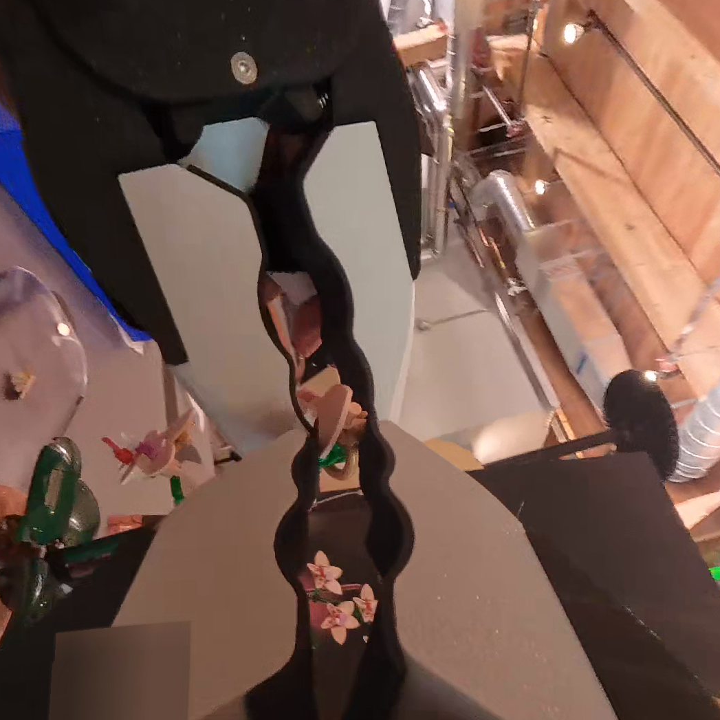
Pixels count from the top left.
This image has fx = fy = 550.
Q1. Estimate the distance between the camera and the spot at x=197, y=222. Reply in plain English.
A1. The scene depth at the spot at x=197, y=222 is 0.133 metres.

Q2. Who's farther from the camera here, the spot at x=475, y=616 or the spot at x=71, y=503? Reply in plain English.
A2. Of the two, the spot at x=475, y=616 and the spot at x=71, y=503, the farther is the spot at x=71, y=503.

Q3. How far back from the lens is the spot at x=488, y=718? Reply in plain English.
A3. Relative to the camera, the spot at x=488, y=718 sits at a depth of 0.057 metres.

Q4. Give the depth of the spot at x=251, y=278 relative to the camera. Reply in plain English.
A4. The z-distance from the camera to the spot at x=251, y=278 is 0.139 metres.

